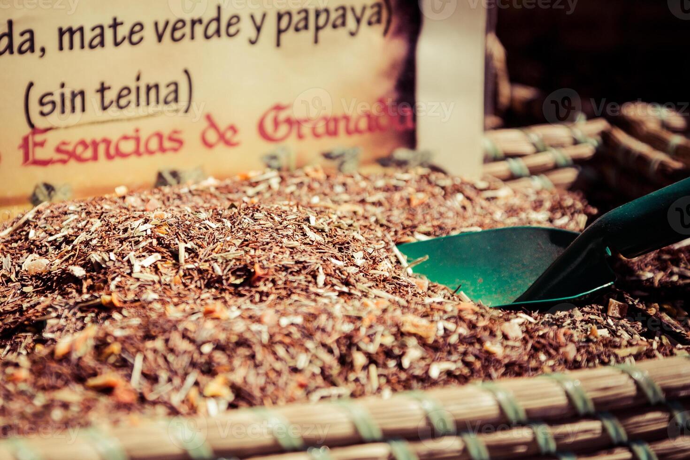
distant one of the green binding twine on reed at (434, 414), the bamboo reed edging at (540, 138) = the bamboo reed edging
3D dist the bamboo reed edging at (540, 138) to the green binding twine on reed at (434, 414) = 33 cm
